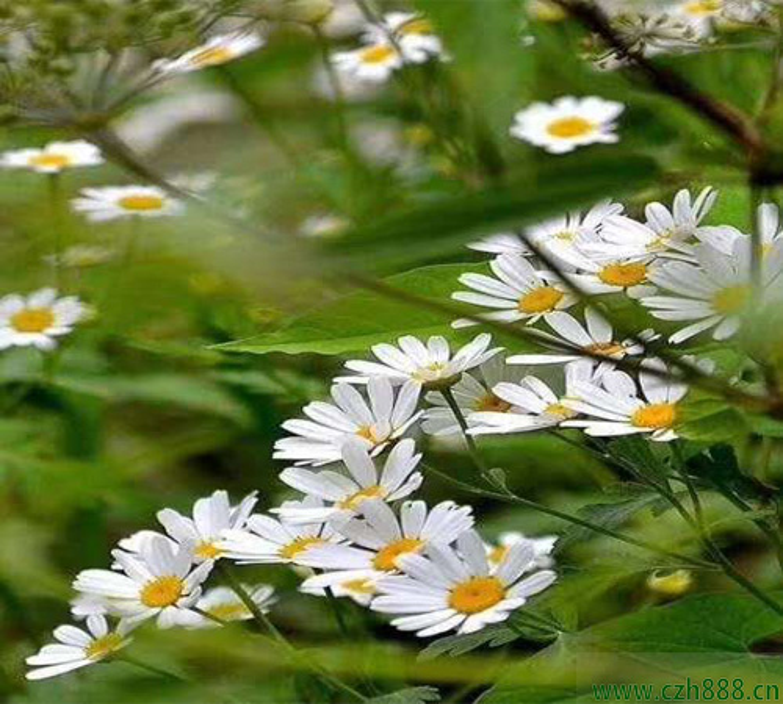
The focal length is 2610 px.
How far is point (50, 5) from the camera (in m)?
0.503
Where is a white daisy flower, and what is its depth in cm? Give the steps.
Location: (459, 589)
Endpoints: (371, 604), (552, 571)
Size in the image = √((552 − 371)² + (604 − 571)²) = 184 px
Actual size ≈ 3.7 cm
Depth = focal length × actual size ÷ size in the image = 2610 × 3.7 ÷ 184 = 52.5 cm
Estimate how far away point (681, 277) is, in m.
0.557
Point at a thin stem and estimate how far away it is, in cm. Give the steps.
Location: (464, 431)
Endpoints: (445, 388), (484, 474)
Size in the image = √((484 − 445)² + (474 − 388)²) = 94 px
Actual size ≈ 2.1 cm
Depth = focal length × actual size ÷ size in the image = 2610 × 2.1 ÷ 94 = 58.3 cm
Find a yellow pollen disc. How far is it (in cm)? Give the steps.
Location: (476, 595)
Endpoints: (448, 603), (505, 587)
Size in the image = √((505 − 448)² + (603 − 587)²) = 59 px
Actual size ≈ 1.2 cm
Depth = focal length × actual size ÷ size in the image = 2610 × 1.2 ÷ 59 = 53.1 cm
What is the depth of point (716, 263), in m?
0.553
